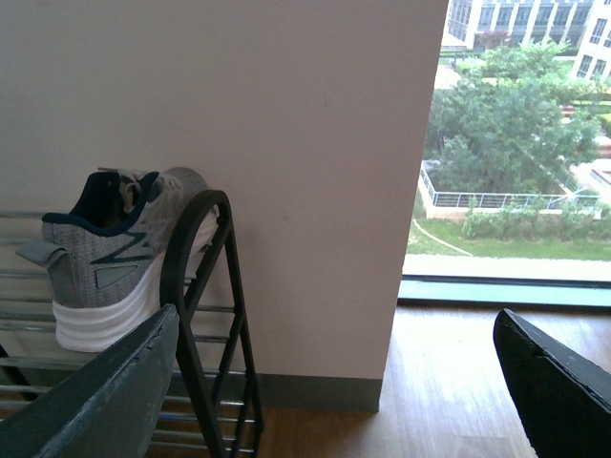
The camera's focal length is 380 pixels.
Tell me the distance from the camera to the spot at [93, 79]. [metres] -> 0.454 m.
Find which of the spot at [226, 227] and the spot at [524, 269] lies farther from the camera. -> The spot at [524, 269].
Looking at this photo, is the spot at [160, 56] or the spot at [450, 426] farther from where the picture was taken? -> The spot at [450, 426].
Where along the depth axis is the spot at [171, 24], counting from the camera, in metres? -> 0.419 m.
